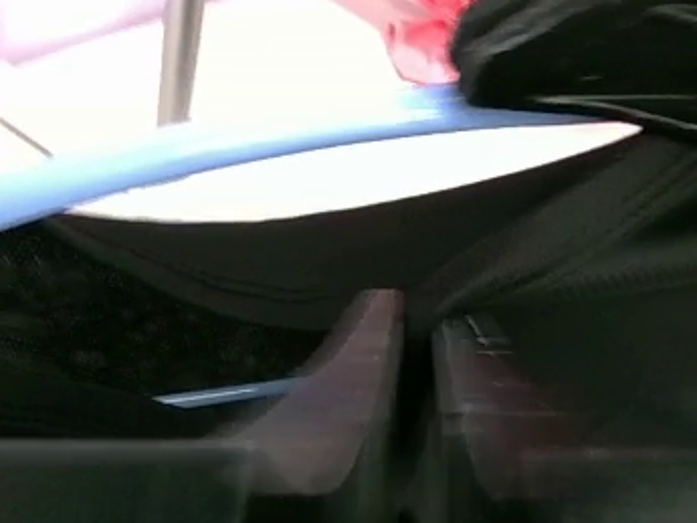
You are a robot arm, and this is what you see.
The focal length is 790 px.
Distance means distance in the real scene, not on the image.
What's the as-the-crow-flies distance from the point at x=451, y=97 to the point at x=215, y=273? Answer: Straight line: 2.4 inches.
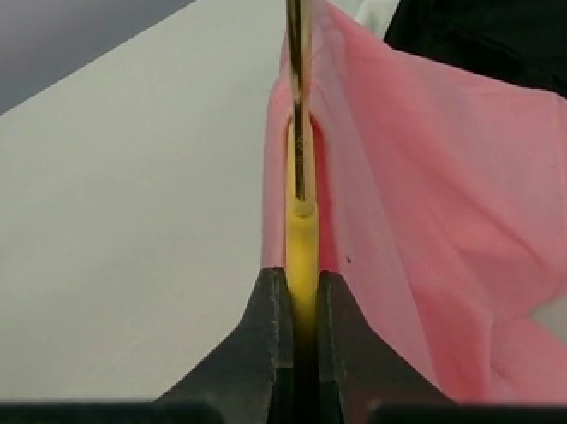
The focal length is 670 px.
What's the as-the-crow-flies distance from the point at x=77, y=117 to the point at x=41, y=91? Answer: Straight line: 2.0 inches.
